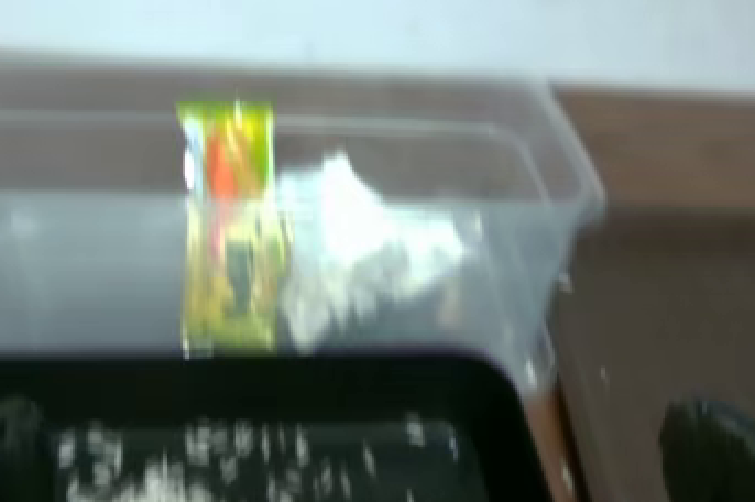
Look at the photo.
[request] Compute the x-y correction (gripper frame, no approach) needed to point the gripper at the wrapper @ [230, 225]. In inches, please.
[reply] 1.9 inches left; 2.6 inches down
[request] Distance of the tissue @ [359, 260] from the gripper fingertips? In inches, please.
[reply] about 7.7 inches
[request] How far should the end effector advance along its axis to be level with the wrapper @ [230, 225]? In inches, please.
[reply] about 6.7 inches
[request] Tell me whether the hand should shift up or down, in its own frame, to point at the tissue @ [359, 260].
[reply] down
